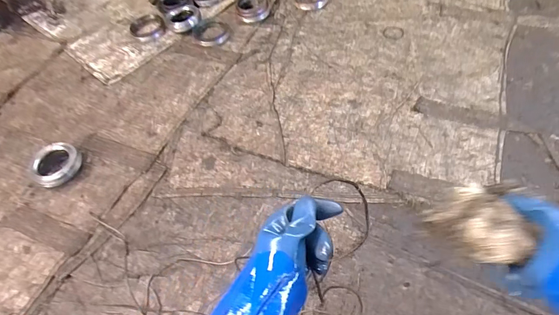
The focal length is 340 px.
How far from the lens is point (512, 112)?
1067 millimetres

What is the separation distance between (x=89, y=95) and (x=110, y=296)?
2.603 ft

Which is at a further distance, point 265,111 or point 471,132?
point 265,111

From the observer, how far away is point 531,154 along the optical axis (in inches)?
38.09

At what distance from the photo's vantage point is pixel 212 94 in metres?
1.288

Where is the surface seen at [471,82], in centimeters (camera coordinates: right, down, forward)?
(67.4, -26.2, 116.1)

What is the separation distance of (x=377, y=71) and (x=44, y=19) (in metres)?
1.594

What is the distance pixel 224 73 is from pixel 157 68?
0.279m

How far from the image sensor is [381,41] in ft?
4.401

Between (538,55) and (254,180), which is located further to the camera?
(538,55)

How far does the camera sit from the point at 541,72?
114.7 centimetres

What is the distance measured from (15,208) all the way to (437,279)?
124.2cm

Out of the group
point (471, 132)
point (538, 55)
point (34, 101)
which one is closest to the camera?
point (471, 132)

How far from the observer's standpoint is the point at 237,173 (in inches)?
42.02

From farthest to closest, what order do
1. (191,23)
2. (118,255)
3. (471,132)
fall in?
1. (191,23)
2. (471,132)
3. (118,255)

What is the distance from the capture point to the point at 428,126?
1076 mm

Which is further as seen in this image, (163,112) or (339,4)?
(339,4)

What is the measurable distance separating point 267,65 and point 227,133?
35.5 centimetres

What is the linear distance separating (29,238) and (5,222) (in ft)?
0.386

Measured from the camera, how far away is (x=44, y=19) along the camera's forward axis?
5.683ft

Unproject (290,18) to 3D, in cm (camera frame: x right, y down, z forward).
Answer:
(4.9, -59.8, 149.0)

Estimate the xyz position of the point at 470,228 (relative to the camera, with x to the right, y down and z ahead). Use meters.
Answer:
(0.221, 0.082, 0.377)

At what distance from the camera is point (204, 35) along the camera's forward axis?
1473 millimetres
